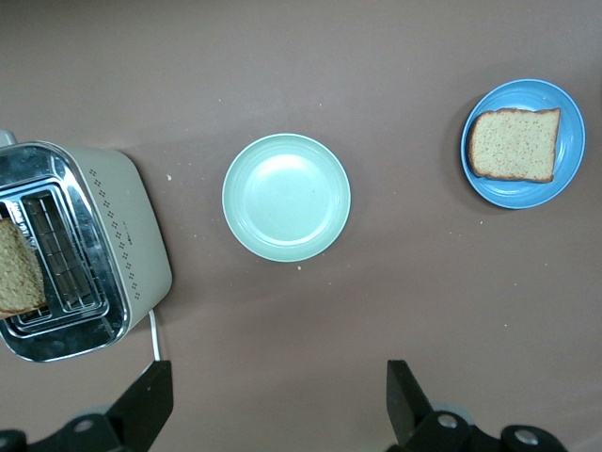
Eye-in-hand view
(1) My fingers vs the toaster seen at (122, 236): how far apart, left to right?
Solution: 21.6 cm to the left.
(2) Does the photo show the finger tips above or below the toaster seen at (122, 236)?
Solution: Below.
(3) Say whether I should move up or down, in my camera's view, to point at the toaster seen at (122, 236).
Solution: Up.
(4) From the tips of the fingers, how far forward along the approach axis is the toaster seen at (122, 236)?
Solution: 29.1 cm.
